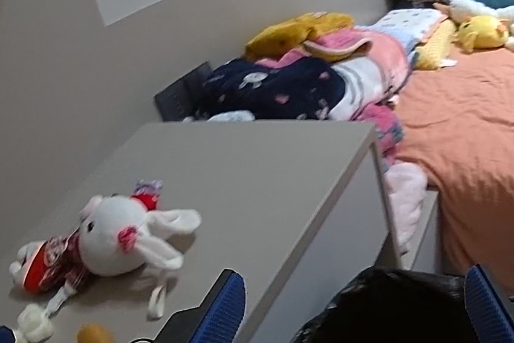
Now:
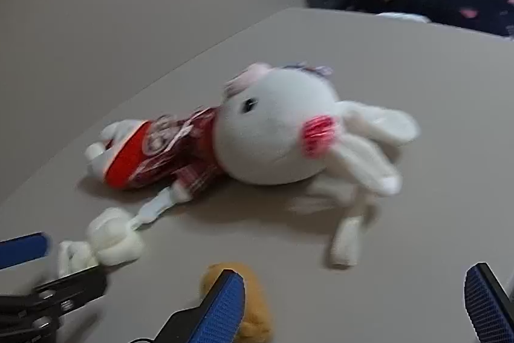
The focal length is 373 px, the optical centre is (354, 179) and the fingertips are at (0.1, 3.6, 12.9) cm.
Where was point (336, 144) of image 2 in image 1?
[136, 243]
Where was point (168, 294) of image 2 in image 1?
out of view
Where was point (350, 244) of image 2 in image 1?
[156, 304]
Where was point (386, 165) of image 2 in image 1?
[172, 250]
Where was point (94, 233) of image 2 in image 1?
[21, 322]
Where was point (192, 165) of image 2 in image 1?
[73, 269]
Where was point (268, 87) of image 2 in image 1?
[99, 212]
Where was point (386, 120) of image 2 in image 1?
[181, 218]
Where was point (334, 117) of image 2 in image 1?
[138, 225]
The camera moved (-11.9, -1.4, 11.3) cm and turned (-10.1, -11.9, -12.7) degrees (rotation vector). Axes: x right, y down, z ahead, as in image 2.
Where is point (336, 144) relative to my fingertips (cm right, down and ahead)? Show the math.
Match in image 1: (136, 243)
Lens distortion: too large to triangulate
Depth ≈ 20.4 cm
Right of the camera = (x - centre x) * depth / focal length = (336 - 354) * 20.4 / 373 = -1.0 cm
Down from the camera = (y - centre y) * depth / focal length = (144 - 179) * 20.4 / 373 = -1.9 cm
Offset = (right, down, depth) - fingertips = (-1.0, -1.9, 20.4) - (0.1, 3.6, 12.9) = (-1.1, -5.5, 7.5) cm
Between the fingers? no
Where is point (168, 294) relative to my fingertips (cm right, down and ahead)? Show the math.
Match in image 1: out of view, so can't triangulate
Depth ≈ 20.3 cm
Right of the camera ≈ -11.6 cm
Down from the camera ≈ 7.2 cm
Offset = (right, down, depth) - fingertips = (-11.6, 7.2, 20.3) - (0.1, 3.6, 12.9) = (-11.7, 3.6, 7.4) cm
Between the fingers? no
